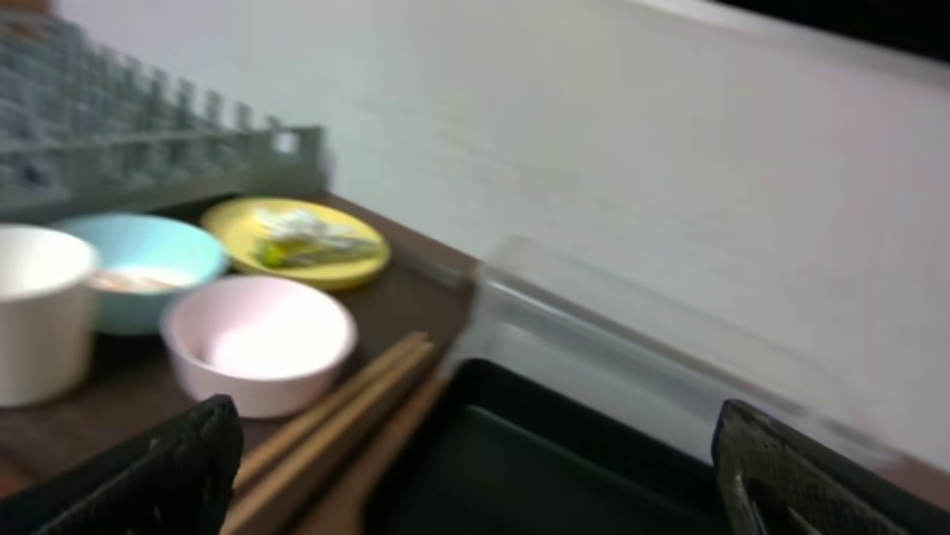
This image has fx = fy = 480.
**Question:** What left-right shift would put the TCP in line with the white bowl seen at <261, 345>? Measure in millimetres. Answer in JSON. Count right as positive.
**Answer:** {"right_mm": -162}

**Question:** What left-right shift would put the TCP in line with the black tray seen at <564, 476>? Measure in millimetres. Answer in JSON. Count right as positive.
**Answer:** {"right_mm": 69}

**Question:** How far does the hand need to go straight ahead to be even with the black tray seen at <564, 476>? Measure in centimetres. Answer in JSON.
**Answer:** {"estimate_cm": 18.7}

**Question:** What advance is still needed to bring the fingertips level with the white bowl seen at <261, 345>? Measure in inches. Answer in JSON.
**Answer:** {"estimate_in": 9.4}

